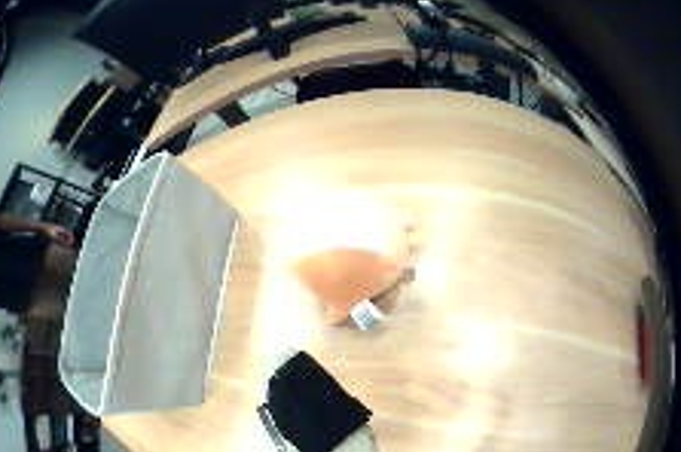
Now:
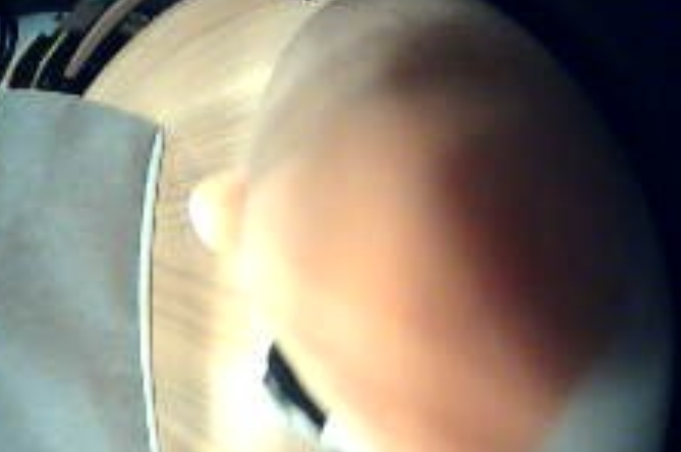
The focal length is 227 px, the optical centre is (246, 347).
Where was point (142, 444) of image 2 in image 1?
[207, 350]
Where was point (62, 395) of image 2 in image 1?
[191, 298]
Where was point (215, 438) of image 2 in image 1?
[255, 327]
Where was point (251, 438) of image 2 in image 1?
[274, 316]
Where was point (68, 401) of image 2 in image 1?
[191, 302]
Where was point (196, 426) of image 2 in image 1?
[246, 326]
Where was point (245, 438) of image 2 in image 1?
[271, 318]
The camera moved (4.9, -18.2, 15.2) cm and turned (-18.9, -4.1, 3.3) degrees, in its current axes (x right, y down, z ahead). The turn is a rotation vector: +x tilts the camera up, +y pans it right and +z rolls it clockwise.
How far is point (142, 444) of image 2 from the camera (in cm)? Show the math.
Match in image 1: (207, 350)
Lens distortion: too large to triangulate
Depth by eye ≈ 16.9 cm
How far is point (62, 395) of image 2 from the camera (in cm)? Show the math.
Match in image 1: (191, 298)
Lens distortion: too large to triangulate
Depth by eye ≈ 10.9 cm
